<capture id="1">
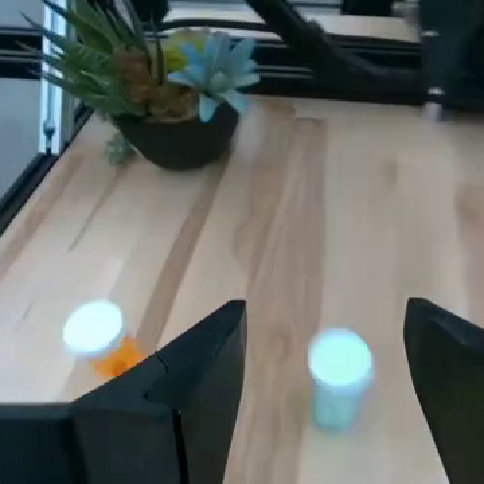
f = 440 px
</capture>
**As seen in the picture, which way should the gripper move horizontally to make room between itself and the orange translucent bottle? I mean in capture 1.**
Right.

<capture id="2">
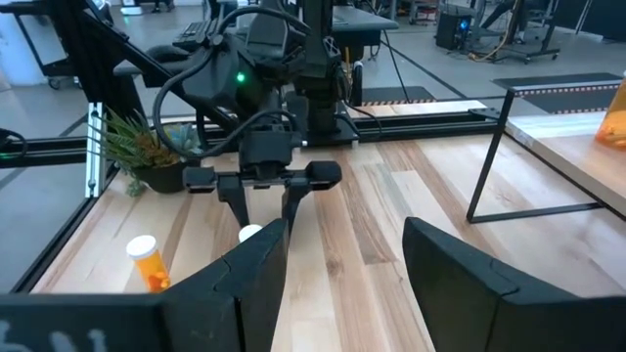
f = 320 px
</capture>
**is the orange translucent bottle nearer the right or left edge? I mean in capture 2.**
Right.

